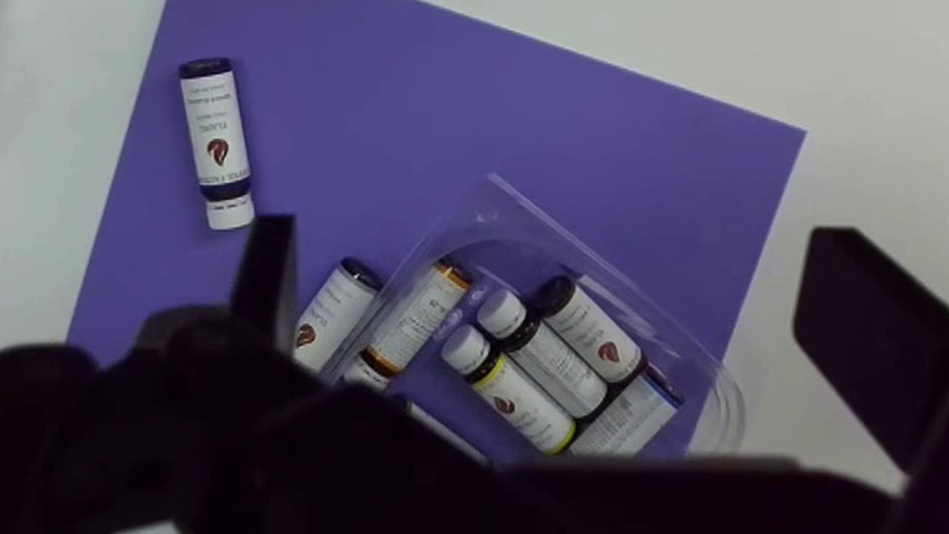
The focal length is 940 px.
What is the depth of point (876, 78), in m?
0.479
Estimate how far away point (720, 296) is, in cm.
48.9
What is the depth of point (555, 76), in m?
0.461
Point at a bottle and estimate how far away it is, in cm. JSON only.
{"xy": [494, 378], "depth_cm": 45.8}
